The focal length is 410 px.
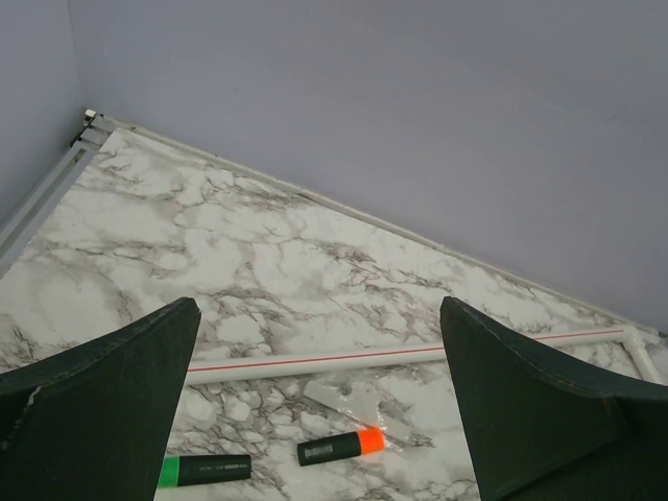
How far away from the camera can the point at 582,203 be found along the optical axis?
0.61 m

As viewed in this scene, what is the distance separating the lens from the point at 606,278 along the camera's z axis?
745mm

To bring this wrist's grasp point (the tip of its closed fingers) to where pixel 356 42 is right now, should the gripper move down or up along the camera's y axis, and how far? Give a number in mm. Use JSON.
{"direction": "up", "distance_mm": 268}

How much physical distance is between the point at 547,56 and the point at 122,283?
55.6 centimetres

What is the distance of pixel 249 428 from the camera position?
18.07 inches

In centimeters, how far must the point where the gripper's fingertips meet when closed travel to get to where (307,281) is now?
44.1

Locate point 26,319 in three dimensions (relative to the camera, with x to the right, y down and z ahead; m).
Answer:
(-0.331, 0.068, 0.431)

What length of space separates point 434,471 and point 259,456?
0.738 ft

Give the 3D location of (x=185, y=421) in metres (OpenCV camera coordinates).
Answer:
(-0.164, 0.179, 0.439)

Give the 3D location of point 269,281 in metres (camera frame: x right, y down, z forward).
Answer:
(-0.093, 0.035, 0.565)

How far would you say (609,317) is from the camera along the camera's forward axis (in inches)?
31.99

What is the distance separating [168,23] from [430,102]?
338 millimetres

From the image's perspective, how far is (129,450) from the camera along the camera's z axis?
0.10 metres

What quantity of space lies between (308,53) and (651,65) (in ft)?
1.26

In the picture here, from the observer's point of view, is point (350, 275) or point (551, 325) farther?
point (551, 325)

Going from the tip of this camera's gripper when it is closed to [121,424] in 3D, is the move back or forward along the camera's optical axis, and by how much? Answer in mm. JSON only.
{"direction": "back", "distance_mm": 52}

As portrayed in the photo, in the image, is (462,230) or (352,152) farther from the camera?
(462,230)

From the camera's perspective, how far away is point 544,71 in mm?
465

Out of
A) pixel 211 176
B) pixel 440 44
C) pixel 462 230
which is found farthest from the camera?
pixel 462 230

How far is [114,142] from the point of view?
586 mm

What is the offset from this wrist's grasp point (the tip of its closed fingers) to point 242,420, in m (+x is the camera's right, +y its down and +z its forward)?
(-0.100, 0.167, 0.311)

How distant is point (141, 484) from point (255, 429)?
1.250ft

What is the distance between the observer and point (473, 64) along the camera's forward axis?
1.548 ft

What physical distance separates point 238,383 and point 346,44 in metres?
0.42

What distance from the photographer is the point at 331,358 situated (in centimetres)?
53.5

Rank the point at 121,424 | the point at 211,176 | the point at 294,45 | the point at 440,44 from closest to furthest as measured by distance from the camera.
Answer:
the point at 121,424, the point at 440,44, the point at 294,45, the point at 211,176

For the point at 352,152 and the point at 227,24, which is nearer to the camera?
the point at 227,24
